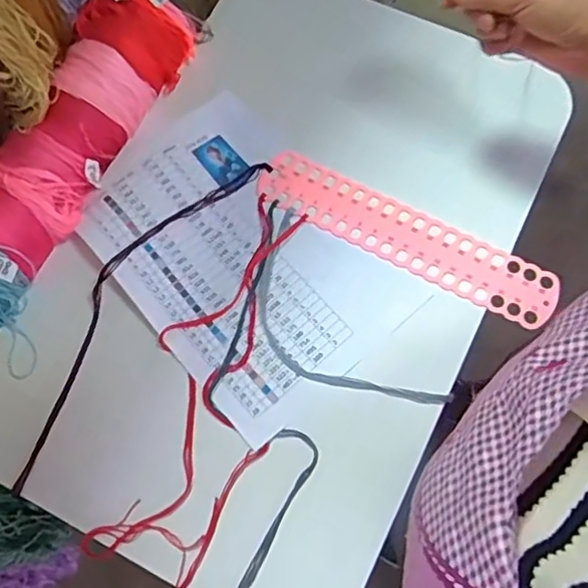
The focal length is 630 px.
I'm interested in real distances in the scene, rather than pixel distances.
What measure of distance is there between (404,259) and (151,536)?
1.059ft

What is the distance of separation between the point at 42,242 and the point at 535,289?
44.2cm

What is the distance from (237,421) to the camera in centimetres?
53.6

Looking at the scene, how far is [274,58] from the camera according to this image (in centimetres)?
63.8

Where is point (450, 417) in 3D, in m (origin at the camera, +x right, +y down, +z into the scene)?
(0.137, 0.109, 0.551)

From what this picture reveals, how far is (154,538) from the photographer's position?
0.508 m

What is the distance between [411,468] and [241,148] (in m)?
0.340

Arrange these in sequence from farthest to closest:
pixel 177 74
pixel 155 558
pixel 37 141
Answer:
pixel 177 74 > pixel 37 141 > pixel 155 558

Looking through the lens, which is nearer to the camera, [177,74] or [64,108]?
[64,108]

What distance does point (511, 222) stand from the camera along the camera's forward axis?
59.4 centimetres

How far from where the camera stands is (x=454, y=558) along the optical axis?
279mm

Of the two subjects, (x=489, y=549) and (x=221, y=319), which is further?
(x=221, y=319)

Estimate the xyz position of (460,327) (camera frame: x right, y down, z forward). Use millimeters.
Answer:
(147, 30, 554)

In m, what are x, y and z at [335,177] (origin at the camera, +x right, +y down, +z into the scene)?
(0.040, -0.113, 0.605)

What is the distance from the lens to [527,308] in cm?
55.5

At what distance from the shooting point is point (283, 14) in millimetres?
647

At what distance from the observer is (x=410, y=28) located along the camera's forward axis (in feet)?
2.119

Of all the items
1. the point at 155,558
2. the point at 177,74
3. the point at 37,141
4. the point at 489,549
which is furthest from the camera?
the point at 177,74

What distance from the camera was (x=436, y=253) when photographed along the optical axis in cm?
57.5

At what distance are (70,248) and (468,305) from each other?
0.368 m

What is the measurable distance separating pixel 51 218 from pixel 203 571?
327 mm

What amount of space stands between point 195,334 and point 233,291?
53 mm
